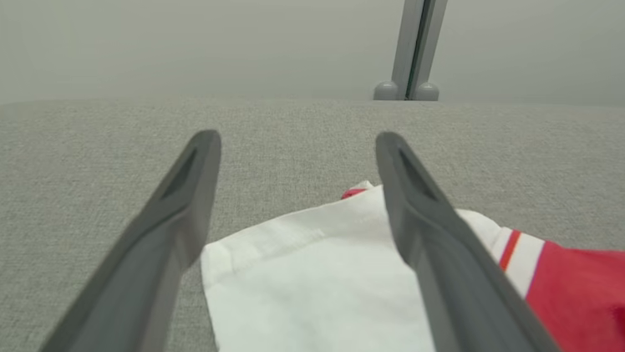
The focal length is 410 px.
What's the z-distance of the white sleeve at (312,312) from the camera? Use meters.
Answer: Around 0.195 meters
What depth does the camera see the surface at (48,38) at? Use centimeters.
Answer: Around 63.8 centimeters
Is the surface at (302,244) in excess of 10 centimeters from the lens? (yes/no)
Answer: Yes
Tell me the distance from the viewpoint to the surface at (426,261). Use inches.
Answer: Around 3.1 inches
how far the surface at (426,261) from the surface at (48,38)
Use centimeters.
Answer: Around 76.2 centimeters
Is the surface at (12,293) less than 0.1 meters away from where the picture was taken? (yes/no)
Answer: No
